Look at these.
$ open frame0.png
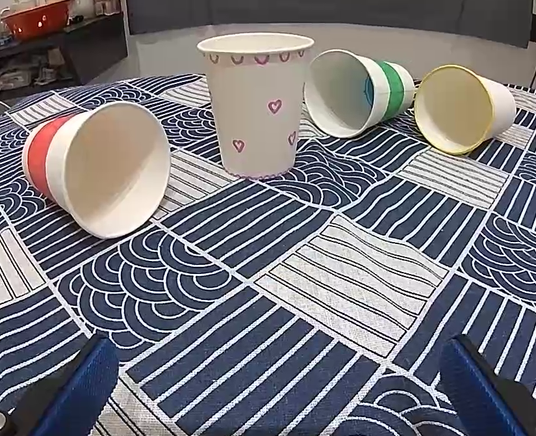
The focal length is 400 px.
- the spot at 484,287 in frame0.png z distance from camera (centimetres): 17.8
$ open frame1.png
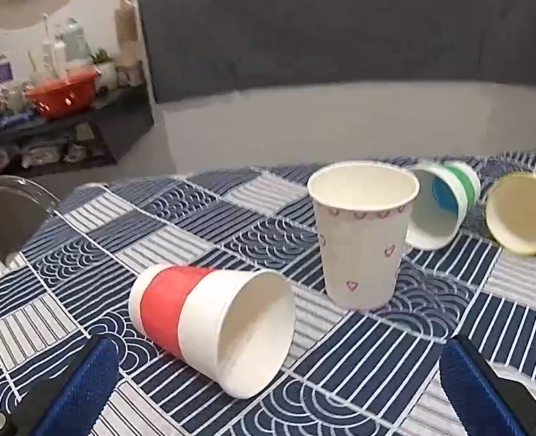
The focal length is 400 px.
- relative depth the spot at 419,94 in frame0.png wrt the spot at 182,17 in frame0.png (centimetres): -64.5
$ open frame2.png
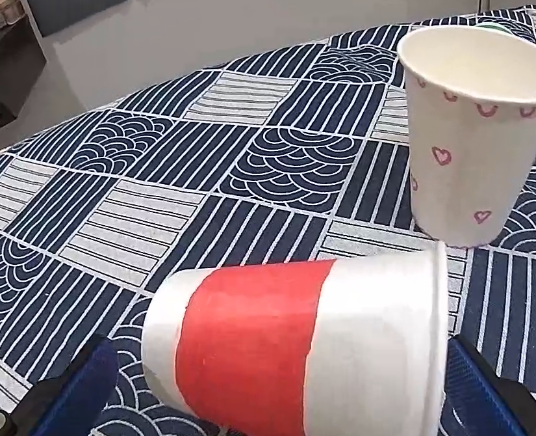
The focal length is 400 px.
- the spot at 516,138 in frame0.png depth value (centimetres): 34.0
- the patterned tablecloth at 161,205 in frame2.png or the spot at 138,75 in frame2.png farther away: spot at 138,75 in frame2.png
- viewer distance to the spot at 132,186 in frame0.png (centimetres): 23.4
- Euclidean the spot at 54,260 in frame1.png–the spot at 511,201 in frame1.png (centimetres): 44.8
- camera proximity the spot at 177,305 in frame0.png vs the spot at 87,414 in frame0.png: spot at 87,414 in frame0.png
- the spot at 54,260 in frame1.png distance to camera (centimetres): 37.2
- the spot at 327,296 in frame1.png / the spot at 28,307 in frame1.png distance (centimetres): 26.1
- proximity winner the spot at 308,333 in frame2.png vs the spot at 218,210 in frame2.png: spot at 308,333 in frame2.png
